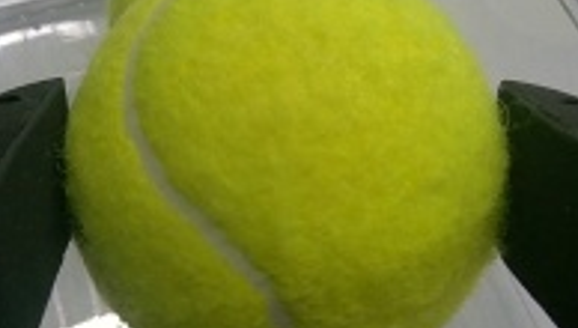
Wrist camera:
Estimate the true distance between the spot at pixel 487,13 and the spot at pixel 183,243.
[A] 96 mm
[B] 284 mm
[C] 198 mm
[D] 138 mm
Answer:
[C] 198 mm
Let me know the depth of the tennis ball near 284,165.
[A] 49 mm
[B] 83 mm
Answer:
[B] 83 mm
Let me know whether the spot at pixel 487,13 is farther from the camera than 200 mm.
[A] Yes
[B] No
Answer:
[A] Yes
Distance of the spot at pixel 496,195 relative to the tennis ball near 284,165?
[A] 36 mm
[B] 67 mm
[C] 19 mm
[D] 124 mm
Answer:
[A] 36 mm
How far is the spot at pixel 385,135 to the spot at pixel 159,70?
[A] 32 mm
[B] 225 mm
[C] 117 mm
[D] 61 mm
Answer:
[A] 32 mm
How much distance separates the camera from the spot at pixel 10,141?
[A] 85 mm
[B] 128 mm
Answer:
[A] 85 mm
